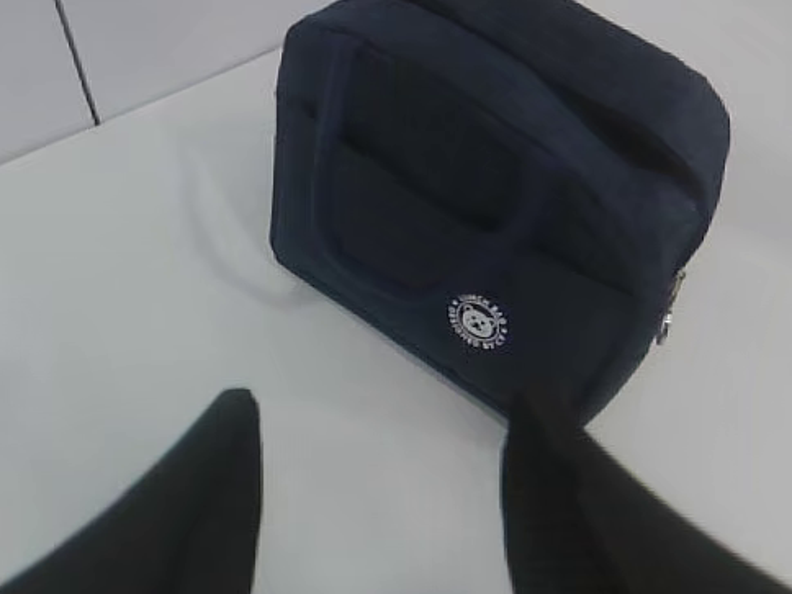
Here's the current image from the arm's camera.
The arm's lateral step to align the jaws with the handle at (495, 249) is 5.6 cm to the right.
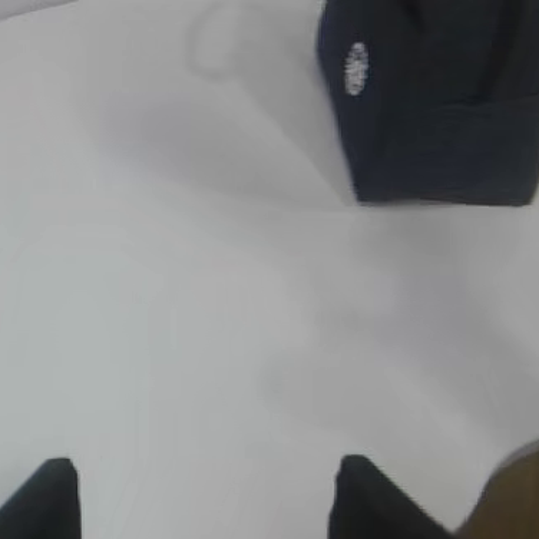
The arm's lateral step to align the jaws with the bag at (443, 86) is 14.5 cm to the right.
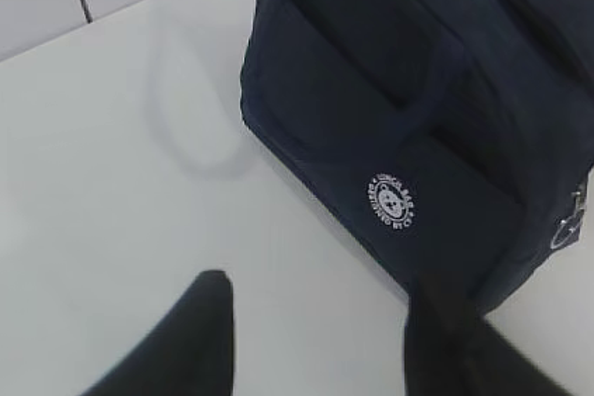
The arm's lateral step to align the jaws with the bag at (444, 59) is 6.1 cm to the right.
